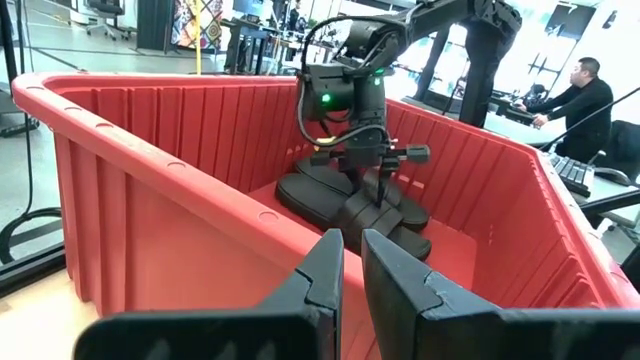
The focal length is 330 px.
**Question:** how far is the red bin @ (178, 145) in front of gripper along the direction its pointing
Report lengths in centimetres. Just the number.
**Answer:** 29.0

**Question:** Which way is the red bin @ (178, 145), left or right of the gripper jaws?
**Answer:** left

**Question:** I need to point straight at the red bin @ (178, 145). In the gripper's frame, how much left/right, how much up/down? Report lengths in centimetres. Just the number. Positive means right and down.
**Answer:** [-18.8, 3.6]

